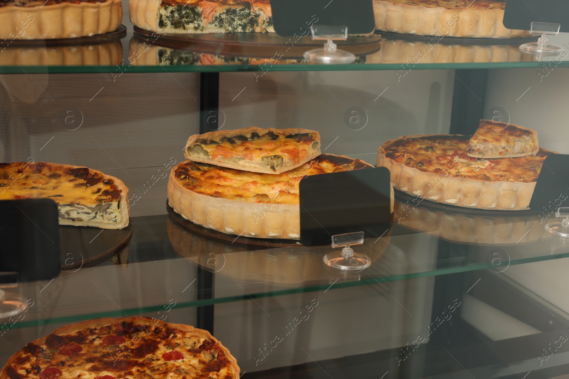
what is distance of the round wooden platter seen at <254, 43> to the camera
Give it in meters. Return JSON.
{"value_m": 0.942}
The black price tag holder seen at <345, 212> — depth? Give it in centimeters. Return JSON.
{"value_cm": 97.1}
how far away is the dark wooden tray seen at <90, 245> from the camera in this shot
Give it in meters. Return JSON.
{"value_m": 0.923}
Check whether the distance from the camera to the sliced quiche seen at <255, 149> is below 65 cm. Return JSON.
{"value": false}
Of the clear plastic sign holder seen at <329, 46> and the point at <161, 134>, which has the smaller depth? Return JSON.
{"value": "clear plastic sign holder seen at <329, 46>"}
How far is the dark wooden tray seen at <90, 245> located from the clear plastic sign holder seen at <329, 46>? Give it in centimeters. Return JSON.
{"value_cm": 35.0}
